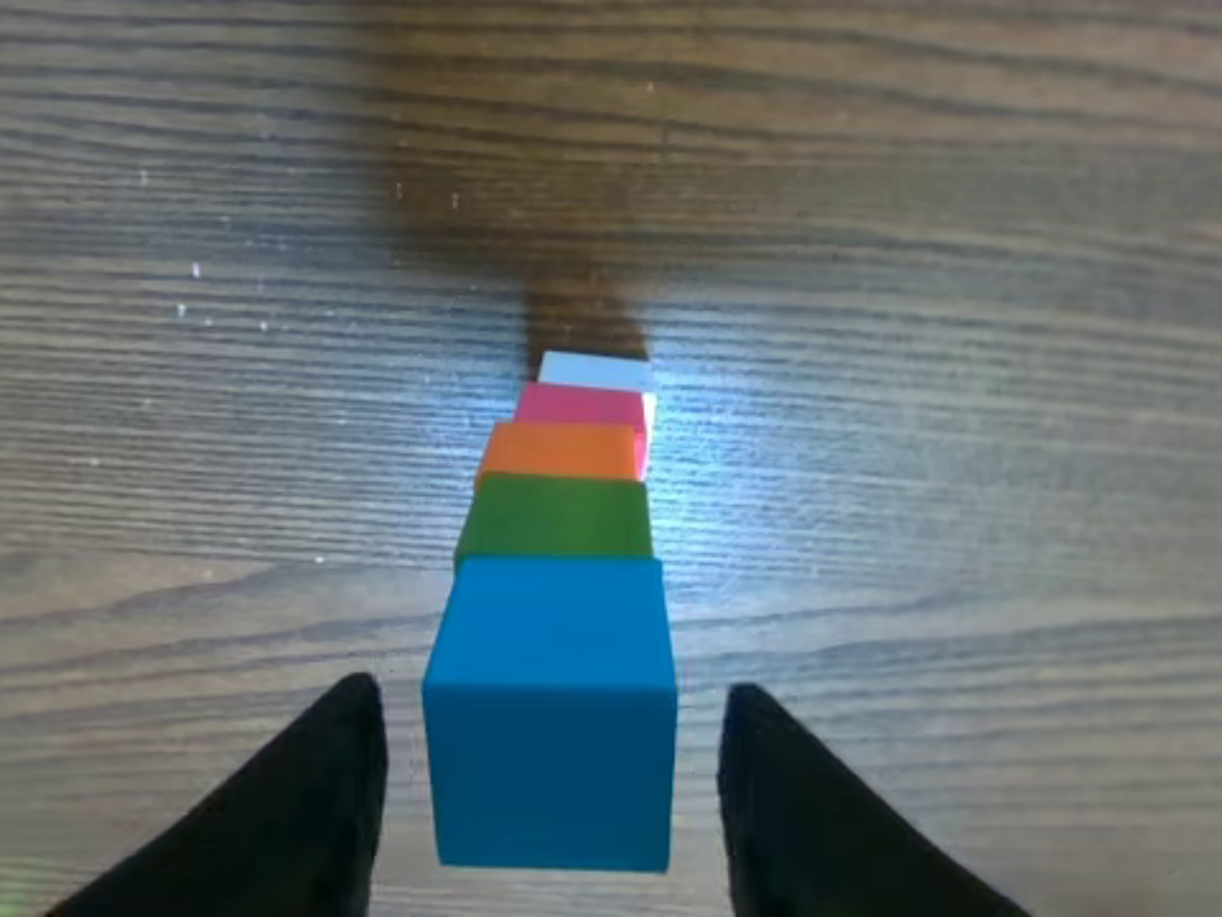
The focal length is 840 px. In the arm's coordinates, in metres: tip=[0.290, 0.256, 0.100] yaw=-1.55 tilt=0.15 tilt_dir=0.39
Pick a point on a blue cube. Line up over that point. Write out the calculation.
Blue cube: pixel (553, 739)
Going straight down, the gripper lands at: (551, 723)
Error right in the image ≈ 0.001 m
Error up in the image ≈ 0.007 m
Image right, in the arm's axes = (cos(yaw), sin(yaw)) = (cos(-1.55), sin(-1.55)) = (0.021, -1.000)
Image up, in the arm's axes = (-sin(yaw), cos(yaw)) = (1.000, 0.021)
Move = error right * image right + error up * image up = 0.001 * (0.021, -1.000) + 0.007 * (1.000, 0.021) = (0.007, -0.001) m
Goal = tip + move = (0.290, 0.256) + (0.007, -0.001) = (0.297, 0.255) m
Distance to move = sqrt(0.007^2 + (-0.001)^2) = 0.007 m
Already lined up (within 0.02 m)? 0.007 < 0.02, so yes
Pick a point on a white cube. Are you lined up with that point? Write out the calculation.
White cube: pixel (594, 375)
Going straight down, the gripper lands at: (551, 723)
Error right in the image ≈ 0.002 m
Error up in the image ≈ 0.016 m
Image right, in the arm's axes = (cos(yaw), sin(yaw)) = (cos(-1.55), sin(-1.55)) = (0.021, -1.000)
Image up, in the arm's axes = (-sin(yaw), cos(yaw)) = (1.000, 0.021)
Move = error right * image right + error up * image up = 0.002 * (0.021, -1.000) + 0.016 * (1.000, 0.021) = (0.016, -0.002) m
Goal = tip + move = (0.290, 0.256) + (0.016, -0.002) = (0.306, 0.254) m
Distance to move = sqrt(0.016^2 + (-0.002)^2) = 0.016 m
Lined up (within 0.02 m)? 0.016 < 0.02, so yes
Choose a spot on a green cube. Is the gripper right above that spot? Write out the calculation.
Green cube: pixel (553, 520)
Going straight down, the gripper lands at: (551, 723)
Error right in the image ≈ -0.002 m
Error up in the image ≈ 0.016 m
Image right, in the arm's axes = (cos(yaw), sin(yaw)) = (cos(-1.55), sin(-1.55)) = (0.021, -1.000)
Image up, in the arm's axes = (-sin(yaw), cos(yaw)) = (1.000, 0.021)
Move = error right * image right + error up * image up = -0.002 * (0.021, -1.000) + 0.016 * (1.000, 0.021) = (0.016, 0.002) m
Goal = tip + move = (0.290, 0.256) + (0.016, 0.002) = (0.306, 0.258) m
Distance to move = sqrt(0.016^2 + 0.002^2) = 0.016 m
Lined up (within 0.02 m)? 0.016 < 0.02, so yes
